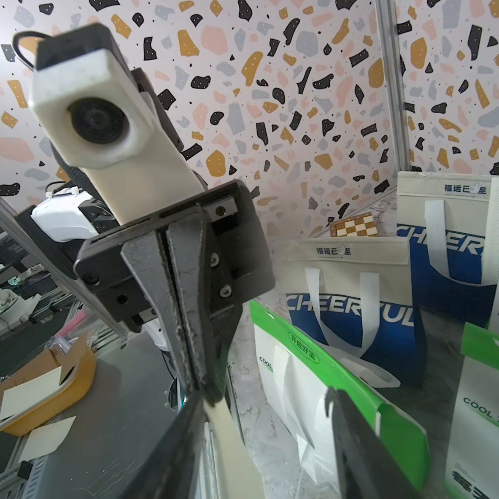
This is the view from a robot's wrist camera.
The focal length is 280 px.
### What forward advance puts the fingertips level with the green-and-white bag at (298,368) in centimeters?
17.0 centimetres

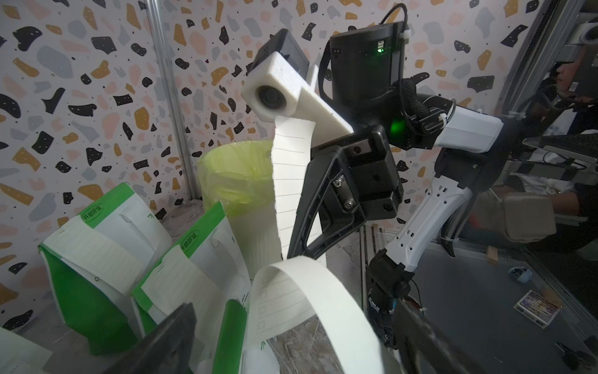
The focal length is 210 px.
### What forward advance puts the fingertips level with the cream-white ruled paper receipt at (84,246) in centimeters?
20.7 centimetres

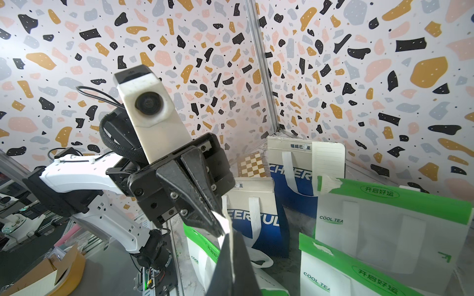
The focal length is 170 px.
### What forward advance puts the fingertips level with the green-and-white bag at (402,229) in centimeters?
12.9 centimetres

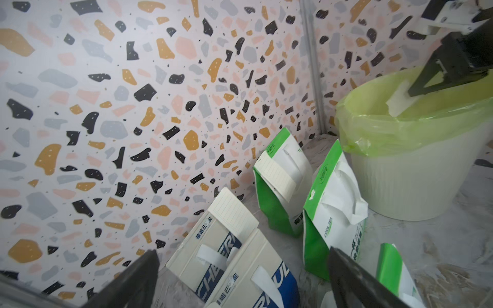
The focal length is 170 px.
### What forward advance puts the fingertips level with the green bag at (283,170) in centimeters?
37.5 centimetres

